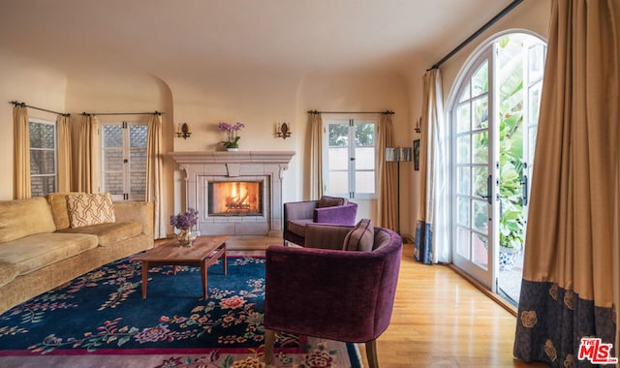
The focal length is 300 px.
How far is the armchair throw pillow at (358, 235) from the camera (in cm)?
182.9
